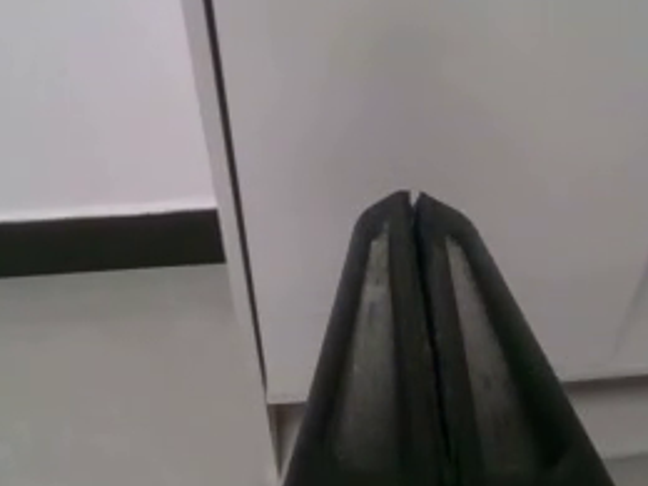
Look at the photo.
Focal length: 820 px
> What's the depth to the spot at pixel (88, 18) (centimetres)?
52.4 centimetres, roughly.
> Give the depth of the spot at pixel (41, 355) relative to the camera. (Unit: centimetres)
Estimated at 61.8 centimetres.
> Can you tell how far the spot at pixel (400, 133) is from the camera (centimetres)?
Looks like 32.1 centimetres.
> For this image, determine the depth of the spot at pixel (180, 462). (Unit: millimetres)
563 millimetres or so.
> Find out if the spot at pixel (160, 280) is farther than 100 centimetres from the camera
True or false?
False
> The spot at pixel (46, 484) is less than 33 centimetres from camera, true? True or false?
False
